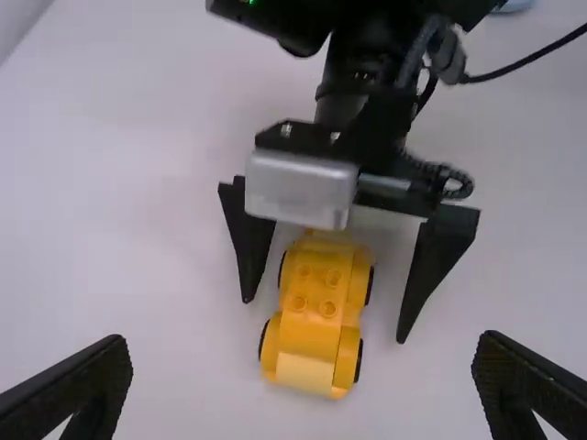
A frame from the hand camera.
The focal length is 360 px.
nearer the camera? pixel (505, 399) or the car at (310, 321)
It's pixel (505, 399).
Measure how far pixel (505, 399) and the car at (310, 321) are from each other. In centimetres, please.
Straight line: 12.6 centimetres.
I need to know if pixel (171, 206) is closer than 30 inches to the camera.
yes
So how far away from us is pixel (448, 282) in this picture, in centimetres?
Close to 25.1 centimetres.
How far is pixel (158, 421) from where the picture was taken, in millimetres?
Somewhere near 220 millimetres.
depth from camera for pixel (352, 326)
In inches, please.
I'd estimate 8.1 inches.
